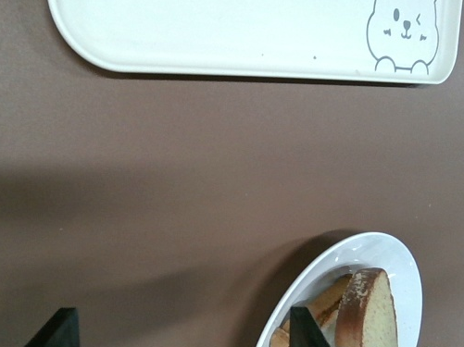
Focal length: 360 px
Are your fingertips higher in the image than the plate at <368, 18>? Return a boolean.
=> False.
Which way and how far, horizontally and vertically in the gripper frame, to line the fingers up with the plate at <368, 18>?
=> Shift 14.3 cm to the right and 18.4 cm up.
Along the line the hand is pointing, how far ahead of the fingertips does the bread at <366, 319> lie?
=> About 8.2 cm.
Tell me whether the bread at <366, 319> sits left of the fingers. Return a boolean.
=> False
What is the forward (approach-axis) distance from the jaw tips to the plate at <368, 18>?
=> The plate at <368, 18>: 14.8 cm.
